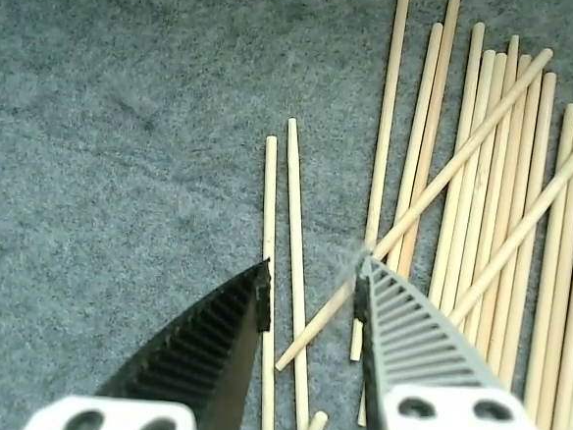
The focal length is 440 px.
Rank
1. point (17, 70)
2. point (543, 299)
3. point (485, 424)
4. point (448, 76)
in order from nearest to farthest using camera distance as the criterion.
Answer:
point (485, 424) → point (543, 299) → point (448, 76) → point (17, 70)

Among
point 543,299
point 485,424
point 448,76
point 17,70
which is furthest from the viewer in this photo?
point 17,70

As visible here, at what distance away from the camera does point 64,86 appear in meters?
0.246

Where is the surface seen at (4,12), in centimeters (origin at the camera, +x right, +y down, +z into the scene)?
(-16.5, -11.9, 25.9)

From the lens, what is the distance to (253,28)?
0.234m

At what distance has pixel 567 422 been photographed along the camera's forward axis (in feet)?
0.589

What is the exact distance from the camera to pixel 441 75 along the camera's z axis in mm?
212

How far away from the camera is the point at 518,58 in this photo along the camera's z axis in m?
0.209

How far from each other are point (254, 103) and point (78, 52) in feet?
0.349

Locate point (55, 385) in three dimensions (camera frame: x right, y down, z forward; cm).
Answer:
(-11.3, 8.3, 22.0)

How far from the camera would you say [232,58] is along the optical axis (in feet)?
0.765

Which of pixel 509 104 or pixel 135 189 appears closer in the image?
pixel 509 104

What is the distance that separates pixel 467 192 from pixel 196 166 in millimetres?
132

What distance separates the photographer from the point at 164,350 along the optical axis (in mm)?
95

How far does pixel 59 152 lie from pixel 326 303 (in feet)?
0.533

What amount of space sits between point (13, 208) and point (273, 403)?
169 millimetres

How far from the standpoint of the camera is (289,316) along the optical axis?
209 millimetres

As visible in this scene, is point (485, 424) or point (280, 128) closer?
point (485, 424)

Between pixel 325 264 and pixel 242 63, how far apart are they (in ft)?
0.371

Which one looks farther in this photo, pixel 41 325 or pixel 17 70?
pixel 17 70

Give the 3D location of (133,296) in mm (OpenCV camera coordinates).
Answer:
(-75, 40, 221)

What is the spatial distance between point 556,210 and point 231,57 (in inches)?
6.81

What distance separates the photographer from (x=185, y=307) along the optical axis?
21.7 centimetres
